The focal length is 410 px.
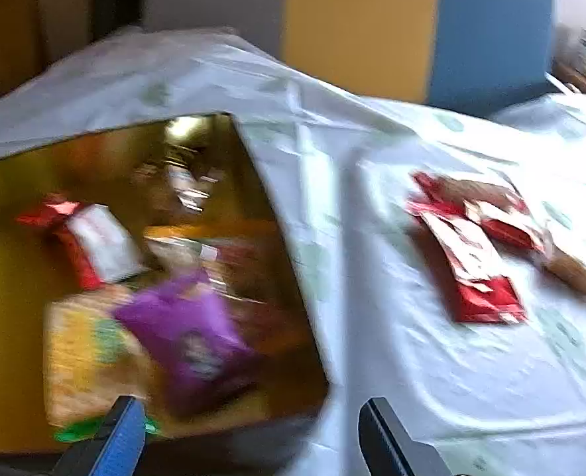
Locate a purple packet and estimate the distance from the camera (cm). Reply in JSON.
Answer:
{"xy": [188, 343], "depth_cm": 17.6}

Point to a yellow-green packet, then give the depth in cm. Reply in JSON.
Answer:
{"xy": [82, 357], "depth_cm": 18.2}

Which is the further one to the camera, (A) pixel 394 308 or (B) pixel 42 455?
(A) pixel 394 308

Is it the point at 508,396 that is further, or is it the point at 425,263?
the point at 425,263

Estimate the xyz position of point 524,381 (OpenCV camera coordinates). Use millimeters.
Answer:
(153, 86, 221)

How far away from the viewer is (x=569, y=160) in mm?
502

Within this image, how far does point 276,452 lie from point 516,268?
0.823 feet

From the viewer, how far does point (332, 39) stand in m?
0.942

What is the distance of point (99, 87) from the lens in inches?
20.63

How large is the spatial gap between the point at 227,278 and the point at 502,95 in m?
1.054

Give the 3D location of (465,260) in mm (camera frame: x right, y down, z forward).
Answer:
(126, 13, 278)

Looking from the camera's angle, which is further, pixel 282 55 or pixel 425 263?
pixel 282 55

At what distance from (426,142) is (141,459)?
0.400 m

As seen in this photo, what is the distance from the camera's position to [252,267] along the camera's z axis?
0.240 metres

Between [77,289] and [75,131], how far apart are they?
0.264 metres

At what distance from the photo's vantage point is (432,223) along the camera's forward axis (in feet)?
0.992

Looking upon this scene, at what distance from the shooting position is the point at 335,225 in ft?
1.044

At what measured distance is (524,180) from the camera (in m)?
0.420

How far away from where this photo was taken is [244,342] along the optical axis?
200mm
